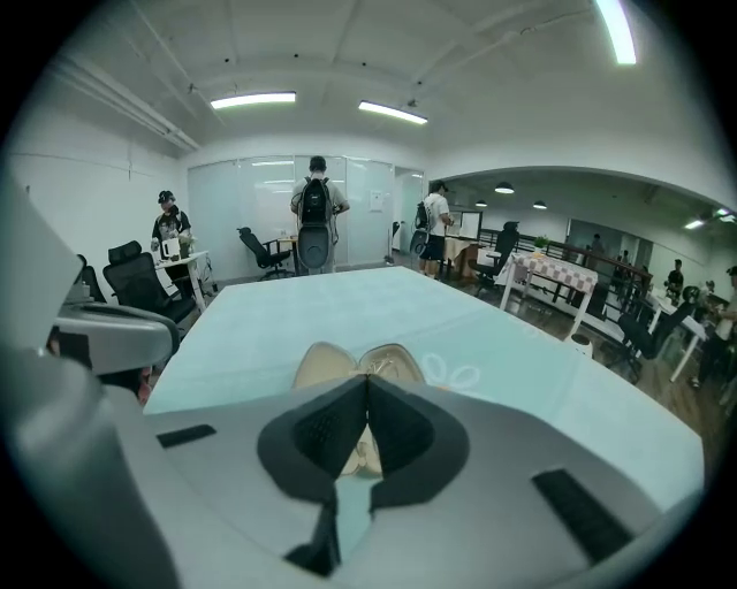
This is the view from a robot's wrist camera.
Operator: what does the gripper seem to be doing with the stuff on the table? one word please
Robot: arranging
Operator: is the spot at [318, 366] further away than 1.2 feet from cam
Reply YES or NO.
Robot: NO
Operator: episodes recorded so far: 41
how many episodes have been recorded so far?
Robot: 41 episodes
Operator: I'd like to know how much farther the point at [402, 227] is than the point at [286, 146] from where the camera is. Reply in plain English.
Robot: From the viewpoint, the point at [402, 227] is farther than the point at [286, 146] by approximately 7.3 feet.
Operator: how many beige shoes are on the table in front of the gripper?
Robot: there are two beige shoes.
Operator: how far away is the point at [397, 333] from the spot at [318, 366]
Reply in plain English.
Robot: The actual distance between the spot at [318, 366] and the point at [397, 333] is close to 0.6 feet.
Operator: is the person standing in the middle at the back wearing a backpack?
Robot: yes, a black one
